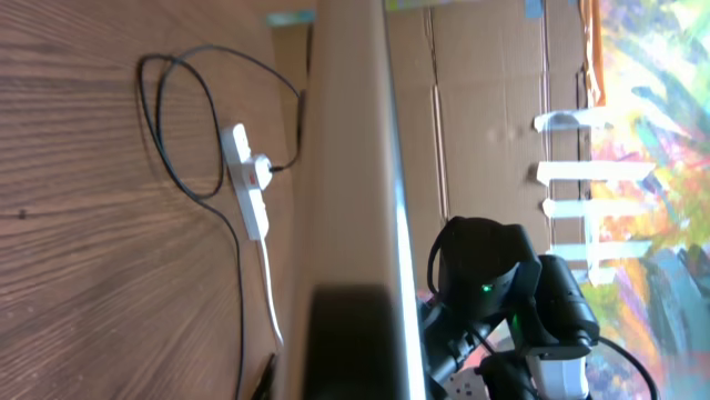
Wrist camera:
<question>How far is the spot at <440, 283> away from the spot at <223, 318> (cm)?</question>
<answer>35.3</answer>
<question>Between the spot at <245, 321> and the spot at <658, 142>, which is further from where the shot was taken?</question>
<answer>spot at <658, 142></answer>
<question>what is distance of the spot at <499, 33> to the camera
In cm, please.</question>
<answer>98.4</answer>
